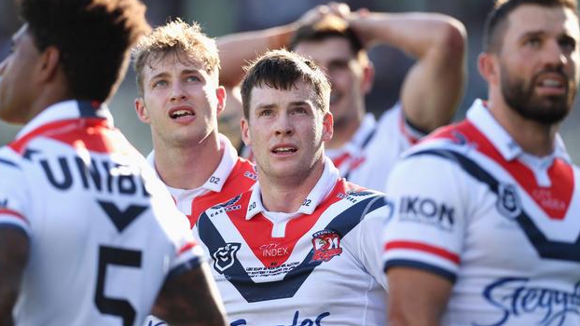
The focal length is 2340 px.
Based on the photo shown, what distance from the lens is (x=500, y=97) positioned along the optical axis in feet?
27.7

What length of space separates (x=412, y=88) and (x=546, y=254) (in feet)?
25.6

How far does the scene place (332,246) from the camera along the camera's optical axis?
394 inches

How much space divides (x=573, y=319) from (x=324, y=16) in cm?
805

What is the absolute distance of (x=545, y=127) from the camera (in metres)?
8.43

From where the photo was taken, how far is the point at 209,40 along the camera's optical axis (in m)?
11.9

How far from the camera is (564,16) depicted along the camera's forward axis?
853 centimetres

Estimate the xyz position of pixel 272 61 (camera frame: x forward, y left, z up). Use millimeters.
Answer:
(10765, 79, 470)

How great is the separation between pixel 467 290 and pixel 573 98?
37.7 inches

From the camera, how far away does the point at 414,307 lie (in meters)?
7.66

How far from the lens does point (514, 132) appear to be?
8.37 metres

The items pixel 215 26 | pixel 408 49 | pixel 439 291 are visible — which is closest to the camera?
pixel 439 291

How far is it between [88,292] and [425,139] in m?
1.51

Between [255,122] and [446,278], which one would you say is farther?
[255,122]

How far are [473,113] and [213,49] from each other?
134 inches

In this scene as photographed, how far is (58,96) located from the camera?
7894 mm

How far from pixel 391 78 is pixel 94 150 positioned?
1091 inches

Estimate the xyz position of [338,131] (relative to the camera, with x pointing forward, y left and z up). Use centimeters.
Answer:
(1620, -33, 22)

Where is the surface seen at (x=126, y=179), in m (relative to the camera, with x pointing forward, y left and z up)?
(7.94, 0.56, -0.06)

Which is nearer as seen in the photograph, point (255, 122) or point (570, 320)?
point (570, 320)

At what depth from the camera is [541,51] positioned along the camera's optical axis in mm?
8312

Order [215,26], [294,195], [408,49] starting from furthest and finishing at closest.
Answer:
1. [215,26]
2. [408,49]
3. [294,195]
